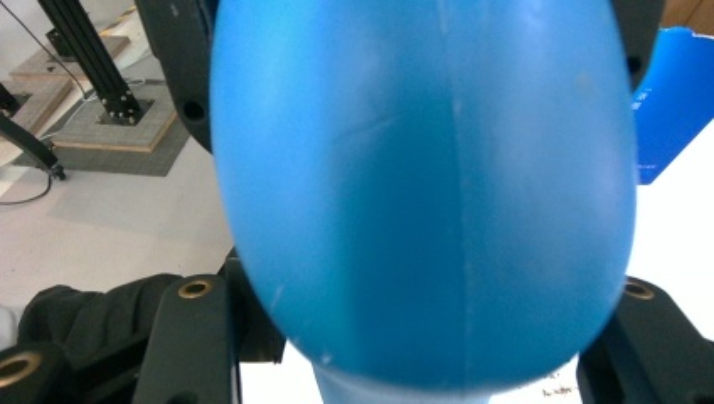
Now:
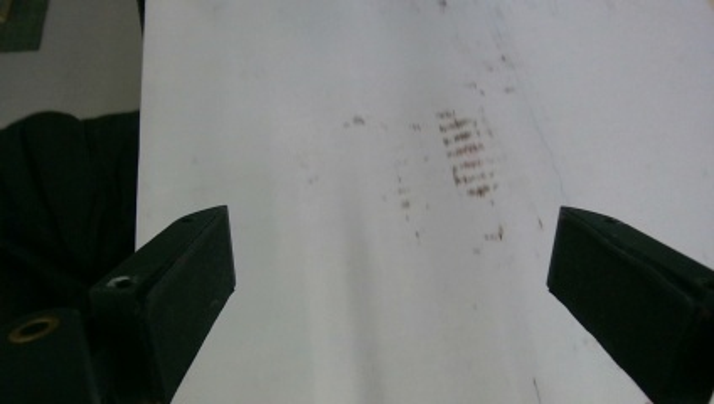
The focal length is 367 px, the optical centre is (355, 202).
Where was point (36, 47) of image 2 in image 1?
[164, 174]
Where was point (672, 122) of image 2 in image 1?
out of view
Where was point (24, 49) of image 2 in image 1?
[155, 174]
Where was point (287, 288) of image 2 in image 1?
out of view
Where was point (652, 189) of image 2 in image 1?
out of view
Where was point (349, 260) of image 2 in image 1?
out of view
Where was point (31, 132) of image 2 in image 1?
[145, 294]
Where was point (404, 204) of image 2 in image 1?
out of view
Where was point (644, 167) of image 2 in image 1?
out of view
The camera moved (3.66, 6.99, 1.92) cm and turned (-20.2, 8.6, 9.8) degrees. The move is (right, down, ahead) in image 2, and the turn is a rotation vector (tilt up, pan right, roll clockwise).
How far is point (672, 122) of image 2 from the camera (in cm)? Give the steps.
In image 1: out of view, so can't triangulate
Estimated depth ≈ 28.7 cm
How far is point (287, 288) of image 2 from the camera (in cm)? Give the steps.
In image 1: out of view, so can't triangulate
Estimated depth ≈ 23.4 cm
